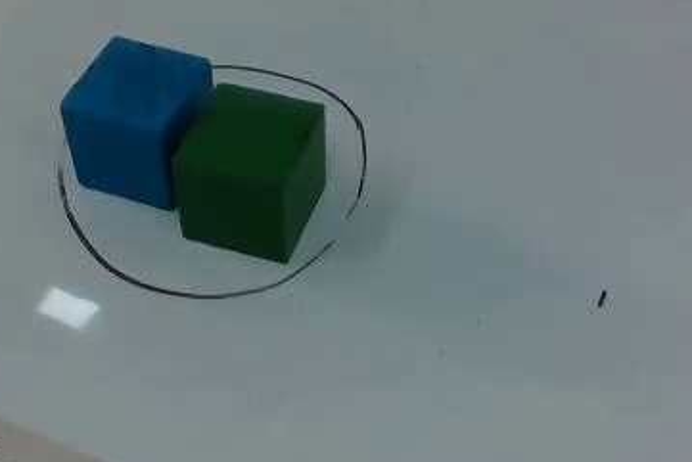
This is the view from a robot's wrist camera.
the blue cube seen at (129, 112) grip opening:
5.3 cm
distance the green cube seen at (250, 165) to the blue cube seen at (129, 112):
6.1 cm
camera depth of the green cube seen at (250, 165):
46.7 cm
